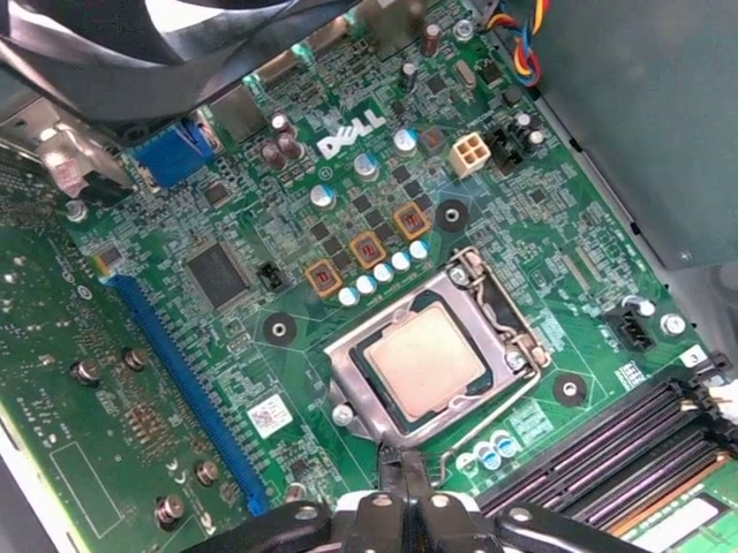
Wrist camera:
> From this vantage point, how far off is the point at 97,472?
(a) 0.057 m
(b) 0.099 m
b
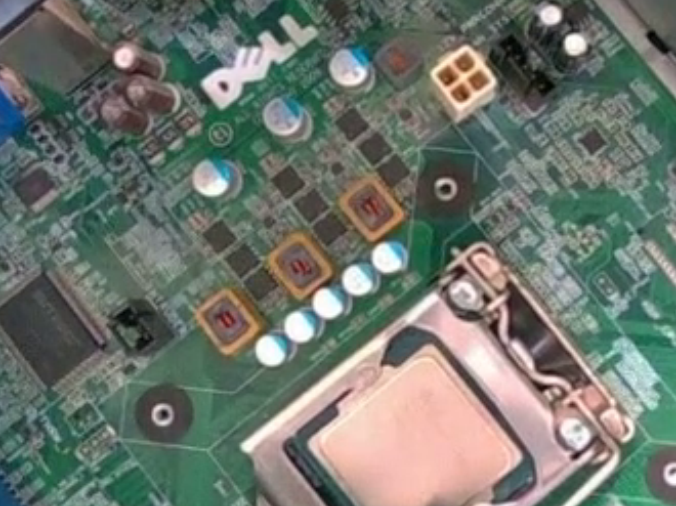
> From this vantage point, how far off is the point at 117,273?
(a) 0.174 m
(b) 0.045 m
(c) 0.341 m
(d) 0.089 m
a
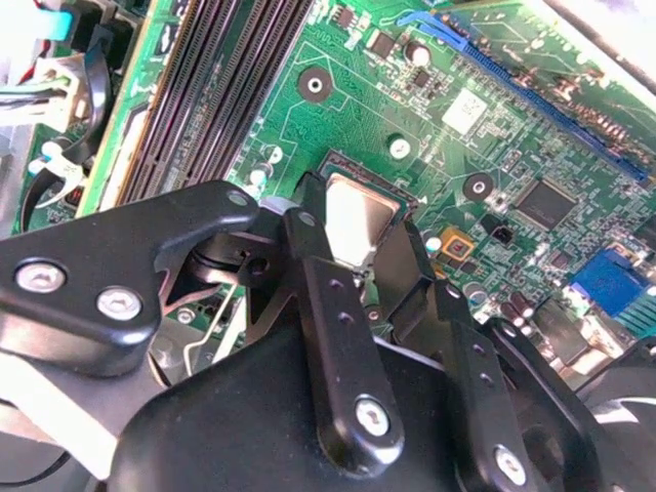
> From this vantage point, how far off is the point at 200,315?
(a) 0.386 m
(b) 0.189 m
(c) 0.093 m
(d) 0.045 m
b
